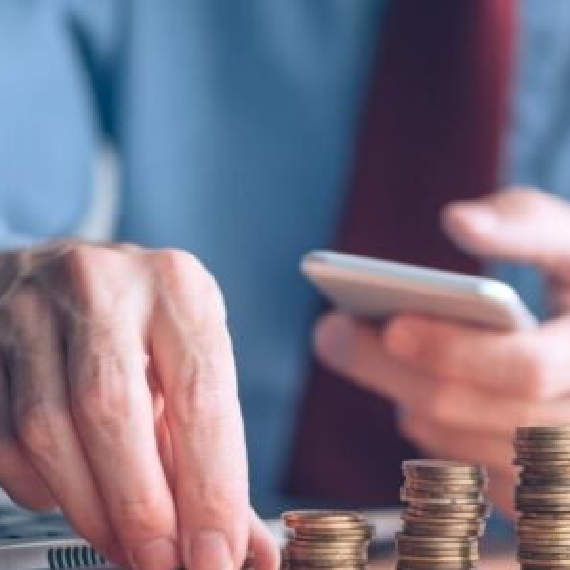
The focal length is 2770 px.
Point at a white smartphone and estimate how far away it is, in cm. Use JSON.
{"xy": [414, 290], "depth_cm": 90.4}
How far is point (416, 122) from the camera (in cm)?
116.8
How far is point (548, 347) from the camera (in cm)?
97.7
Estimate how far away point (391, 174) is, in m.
1.171
